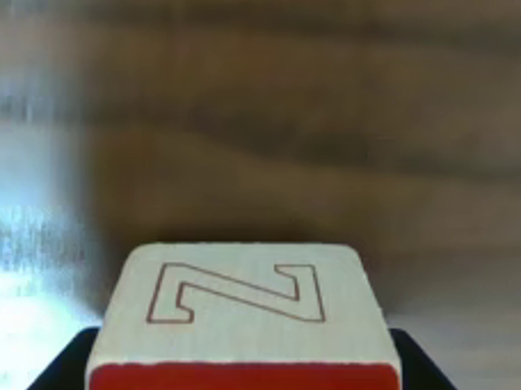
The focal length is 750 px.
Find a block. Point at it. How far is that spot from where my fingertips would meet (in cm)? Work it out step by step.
Where the fingertips would meet: at (229, 367), depth ~ 9.5 cm
Block: at (243, 382), depth ~ 6.9 cm
Forward = object depth - fingertip depth = 6.9 - 9.5 = -2.6 cm
Right of the fingertips ~ 0.2 cm
Down from the fingertips ~ -0.8 cm
Total distance = sqrt(forward**2 + right**2 + down**2) = sqrt((-2.6)**2 + 0.2**2 + (-0.8)**2) = 2.7 cm
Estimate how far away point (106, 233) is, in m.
0.102
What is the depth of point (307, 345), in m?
0.071
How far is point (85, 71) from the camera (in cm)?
9.6
